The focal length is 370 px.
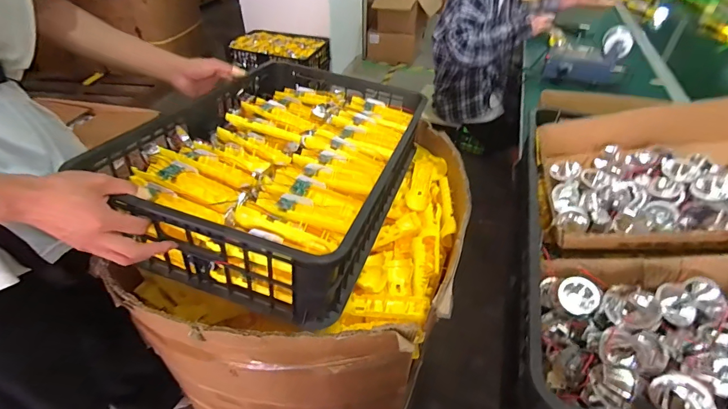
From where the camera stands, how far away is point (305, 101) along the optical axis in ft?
2.890

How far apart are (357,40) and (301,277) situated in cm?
259.7

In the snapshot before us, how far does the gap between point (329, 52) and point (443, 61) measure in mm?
1104

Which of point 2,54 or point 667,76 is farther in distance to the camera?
point 667,76

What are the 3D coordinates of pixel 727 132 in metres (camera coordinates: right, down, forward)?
(0.568, -0.112, 0.580)

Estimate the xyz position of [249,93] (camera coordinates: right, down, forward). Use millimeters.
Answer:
(-251, -245, 817)

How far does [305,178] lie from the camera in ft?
1.945

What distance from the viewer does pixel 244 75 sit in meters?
0.792

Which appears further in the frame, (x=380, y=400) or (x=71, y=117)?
(x=71, y=117)

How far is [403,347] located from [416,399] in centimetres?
70.3

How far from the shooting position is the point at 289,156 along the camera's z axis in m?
0.653

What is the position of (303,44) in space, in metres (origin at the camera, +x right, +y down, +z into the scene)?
(-0.357, -0.949, 2.207)

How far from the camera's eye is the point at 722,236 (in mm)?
455

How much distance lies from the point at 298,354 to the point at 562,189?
46.6cm

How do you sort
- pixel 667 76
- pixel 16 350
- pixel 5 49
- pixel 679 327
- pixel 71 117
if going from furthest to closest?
pixel 71 117 → pixel 667 76 → pixel 16 350 → pixel 5 49 → pixel 679 327

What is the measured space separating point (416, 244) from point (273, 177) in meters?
0.274

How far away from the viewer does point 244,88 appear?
31.38 inches

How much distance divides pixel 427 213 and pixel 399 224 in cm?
6.5

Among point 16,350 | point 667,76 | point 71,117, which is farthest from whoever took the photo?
point 71,117

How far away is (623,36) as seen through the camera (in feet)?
3.381

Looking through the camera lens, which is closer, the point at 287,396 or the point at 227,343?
the point at 227,343

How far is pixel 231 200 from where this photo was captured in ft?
1.738

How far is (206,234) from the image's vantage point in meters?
0.456
